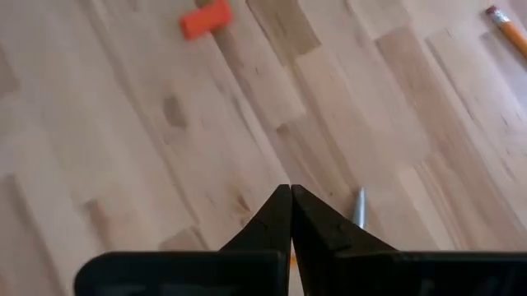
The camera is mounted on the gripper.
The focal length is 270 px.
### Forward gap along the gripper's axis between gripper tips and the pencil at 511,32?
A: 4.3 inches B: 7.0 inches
B

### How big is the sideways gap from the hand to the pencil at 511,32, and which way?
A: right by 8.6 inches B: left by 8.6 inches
A

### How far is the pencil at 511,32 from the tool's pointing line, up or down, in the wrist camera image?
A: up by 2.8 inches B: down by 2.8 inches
A

